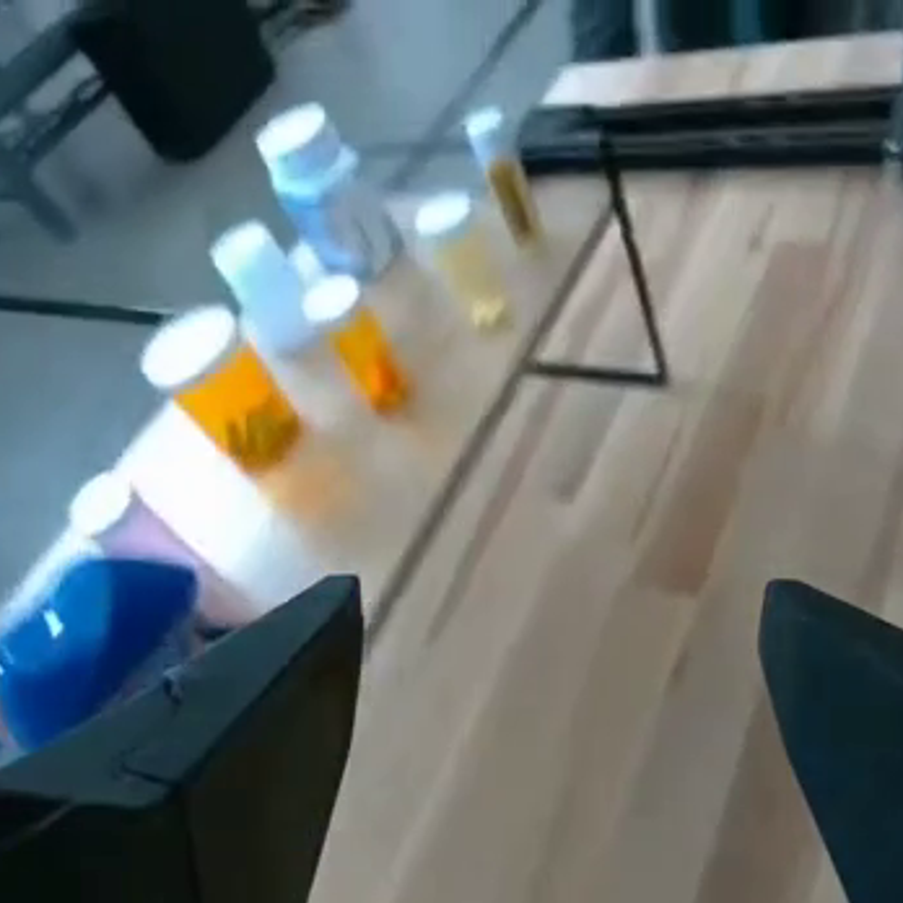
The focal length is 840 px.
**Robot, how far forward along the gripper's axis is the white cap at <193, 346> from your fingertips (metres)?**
0.263 m.

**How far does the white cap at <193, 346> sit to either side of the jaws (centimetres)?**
14.4 cm to the left.

